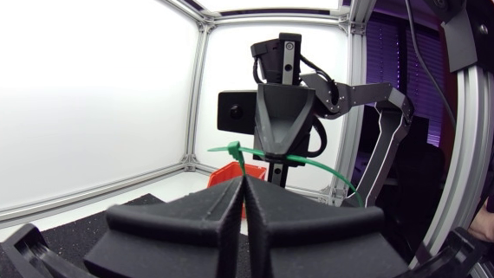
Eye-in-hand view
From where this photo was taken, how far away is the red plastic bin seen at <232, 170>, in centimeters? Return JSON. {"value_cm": 75.9}
